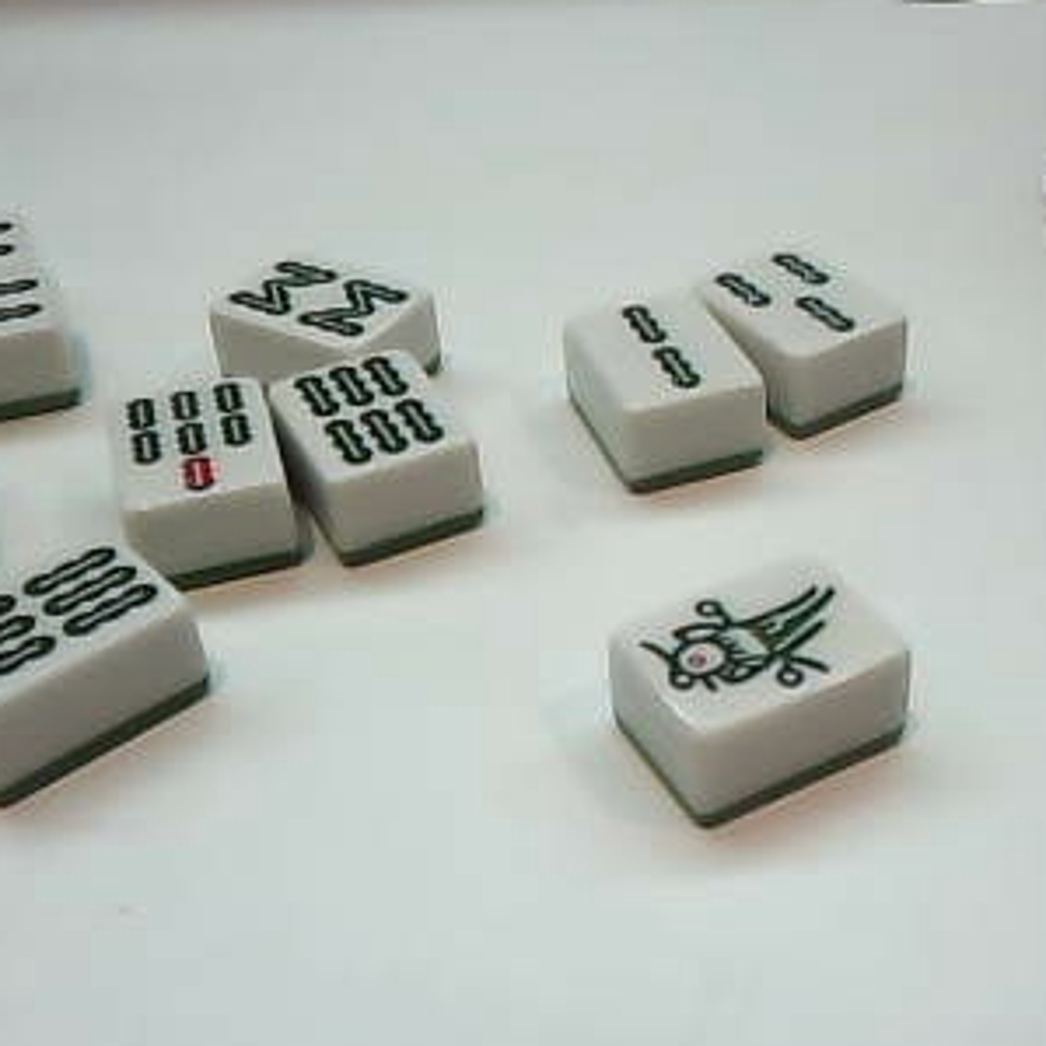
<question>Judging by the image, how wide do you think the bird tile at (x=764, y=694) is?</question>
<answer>4.8 cm.</answer>
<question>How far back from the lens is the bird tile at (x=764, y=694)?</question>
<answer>26.0 cm.</answer>
